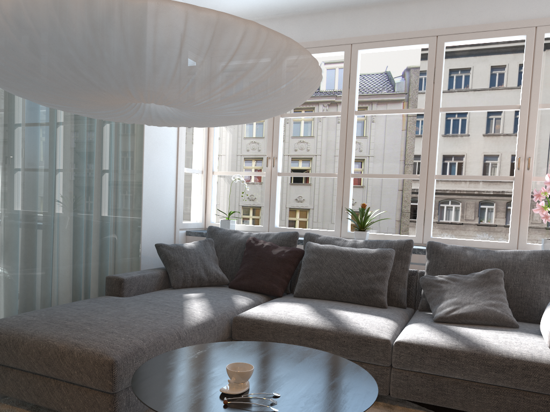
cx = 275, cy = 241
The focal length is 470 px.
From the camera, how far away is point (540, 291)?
291cm

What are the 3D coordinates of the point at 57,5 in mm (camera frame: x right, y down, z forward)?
(-606, -659, 1321)

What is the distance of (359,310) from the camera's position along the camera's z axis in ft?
9.87

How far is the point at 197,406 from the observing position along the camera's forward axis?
1.40 metres

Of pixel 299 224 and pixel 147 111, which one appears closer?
pixel 147 111

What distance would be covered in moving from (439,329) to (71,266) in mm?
2367

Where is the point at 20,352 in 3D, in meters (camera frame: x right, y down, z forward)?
(-1.17, 0.51, 2.18)

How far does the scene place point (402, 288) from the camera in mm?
3265

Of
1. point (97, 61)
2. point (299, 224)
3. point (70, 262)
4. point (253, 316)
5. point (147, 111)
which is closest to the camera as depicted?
point (97, 61)

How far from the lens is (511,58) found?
5101 centimetres

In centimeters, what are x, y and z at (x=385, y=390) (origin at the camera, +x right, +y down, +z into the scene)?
(58, 79, 251)

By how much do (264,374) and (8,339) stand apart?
1.33m

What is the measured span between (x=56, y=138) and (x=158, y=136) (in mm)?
1040

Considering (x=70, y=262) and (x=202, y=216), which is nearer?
(x=70, y=262)

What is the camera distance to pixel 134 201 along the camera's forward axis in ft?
12.2

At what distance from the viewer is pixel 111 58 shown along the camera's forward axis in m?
1.46

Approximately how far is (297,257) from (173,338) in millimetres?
1387

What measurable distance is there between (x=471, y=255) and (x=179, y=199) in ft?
8.09

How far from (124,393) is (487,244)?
9.44 ft

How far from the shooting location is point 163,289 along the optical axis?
345 centimetres

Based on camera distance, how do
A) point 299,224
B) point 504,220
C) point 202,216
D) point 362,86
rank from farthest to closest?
point 299,224
point 362,86
point 504,220
point 202,216

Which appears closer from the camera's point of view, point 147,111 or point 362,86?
point 147,111

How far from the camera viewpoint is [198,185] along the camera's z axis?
2277 centimetres
